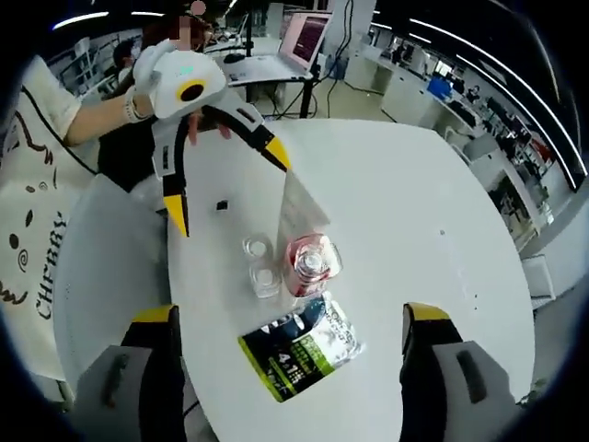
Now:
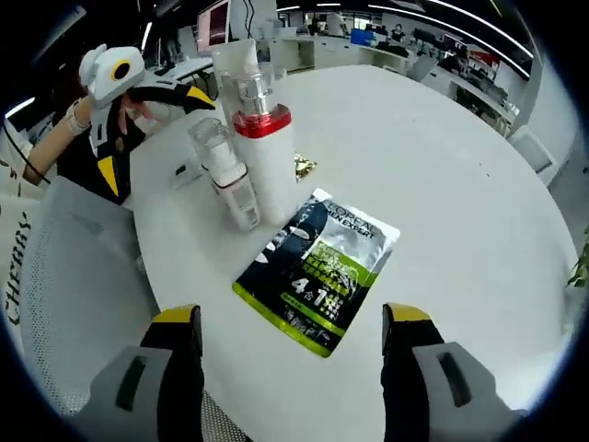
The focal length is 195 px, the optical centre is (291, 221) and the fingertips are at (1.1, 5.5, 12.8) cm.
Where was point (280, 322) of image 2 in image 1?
[261, 373]
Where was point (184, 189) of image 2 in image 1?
[220, 229]
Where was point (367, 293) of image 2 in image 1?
[322, 378]
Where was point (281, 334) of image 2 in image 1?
[259, 380]
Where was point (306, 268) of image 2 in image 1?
[292, 349]
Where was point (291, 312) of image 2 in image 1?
[270, 370]
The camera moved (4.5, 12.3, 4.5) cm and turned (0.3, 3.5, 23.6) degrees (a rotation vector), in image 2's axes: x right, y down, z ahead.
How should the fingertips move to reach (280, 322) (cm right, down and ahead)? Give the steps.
Same point in image 1: (261, 373)
Lens distortion: too large to triangulate
Depth by eye ≈ 16.3 cm
Right of the camera ≈ -1.1 cm
Down from the camera ≈ 9.4 cm
From the fingertips = (right, down, depth) - fingertips = (-1.1, 9.4, 16.3) - (1.1, 5.5, 12.8) = (-2.2, 3.9, 3.5) cm
Would the fingertips close on that exact spot? no
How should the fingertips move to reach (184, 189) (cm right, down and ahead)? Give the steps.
Same point in image 1: (220, 229)
Lens distortion: too large to triangulate
Depth by eye ≈ 27.2 cm
Right of the camera ≈ -17.0 cm
Down from the camera ≈ -5.1 cm
From the fingertips = (right, down, depth) - fingertips = (-17.0, -5.1, 27.2) - (1.1, 5.5, 12.8) = (-18.1, -10.6, 14.4) cm
Would the fingertips close on that exact spot? no
